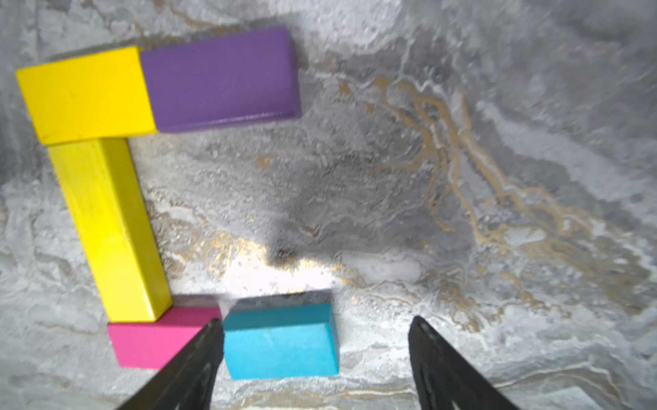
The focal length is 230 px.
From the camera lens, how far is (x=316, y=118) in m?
0.105

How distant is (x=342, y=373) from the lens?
0.438ft

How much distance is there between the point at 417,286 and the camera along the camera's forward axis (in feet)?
0.380

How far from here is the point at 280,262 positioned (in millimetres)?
123

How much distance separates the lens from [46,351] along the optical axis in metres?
0.160

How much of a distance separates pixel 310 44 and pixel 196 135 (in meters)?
0.067

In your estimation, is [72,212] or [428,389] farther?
[72,212]

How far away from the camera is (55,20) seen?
0.352 feet

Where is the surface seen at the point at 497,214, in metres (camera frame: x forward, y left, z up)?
(0.105, -0.082, -0.006)

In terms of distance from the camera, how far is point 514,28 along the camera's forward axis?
0.089 m

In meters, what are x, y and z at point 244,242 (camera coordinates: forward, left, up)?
(0.123, 0.039, -0.021)

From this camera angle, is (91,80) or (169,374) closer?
(169,374)

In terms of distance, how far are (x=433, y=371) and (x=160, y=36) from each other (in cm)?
16.8

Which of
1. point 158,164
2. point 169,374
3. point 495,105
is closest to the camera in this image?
point 169,374

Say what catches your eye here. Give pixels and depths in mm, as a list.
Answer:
- teal block [280,344]: 113 mm

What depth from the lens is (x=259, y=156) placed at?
0.366 feet

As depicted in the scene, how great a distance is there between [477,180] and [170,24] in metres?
0.151

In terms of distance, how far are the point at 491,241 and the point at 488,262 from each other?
0.010 m
